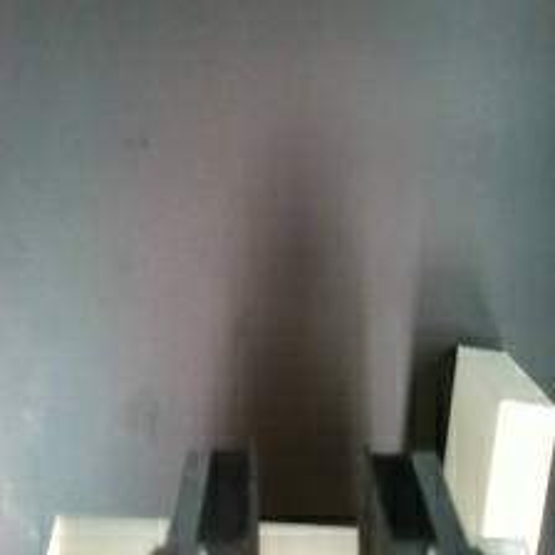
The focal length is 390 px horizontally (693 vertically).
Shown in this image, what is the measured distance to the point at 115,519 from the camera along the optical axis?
0.527 ft

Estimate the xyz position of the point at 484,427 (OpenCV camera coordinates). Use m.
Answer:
(0.071, 0.030, 0.137)

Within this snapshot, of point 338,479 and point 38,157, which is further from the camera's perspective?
point 338,479

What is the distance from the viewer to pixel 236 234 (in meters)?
0.147

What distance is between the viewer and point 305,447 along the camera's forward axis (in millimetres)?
160

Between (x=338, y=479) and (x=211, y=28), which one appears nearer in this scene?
(x=211, y=28)

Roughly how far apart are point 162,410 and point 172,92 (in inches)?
2.72

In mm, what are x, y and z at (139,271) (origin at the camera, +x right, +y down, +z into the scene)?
(-53, 0, 147)

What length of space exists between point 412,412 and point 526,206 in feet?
0.204

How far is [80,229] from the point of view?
144 millimetres

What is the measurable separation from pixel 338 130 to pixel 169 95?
0.061 meters

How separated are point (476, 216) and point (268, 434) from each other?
94mm

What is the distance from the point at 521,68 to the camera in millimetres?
144

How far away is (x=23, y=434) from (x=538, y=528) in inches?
7.53

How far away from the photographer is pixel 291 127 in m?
0.143

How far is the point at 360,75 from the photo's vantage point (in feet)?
0.464

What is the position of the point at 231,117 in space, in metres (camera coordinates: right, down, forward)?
(-0.018, -0.032, 0.141)

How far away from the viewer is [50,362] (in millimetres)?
151

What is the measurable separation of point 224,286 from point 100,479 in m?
0.068

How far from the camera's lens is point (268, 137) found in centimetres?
14.3
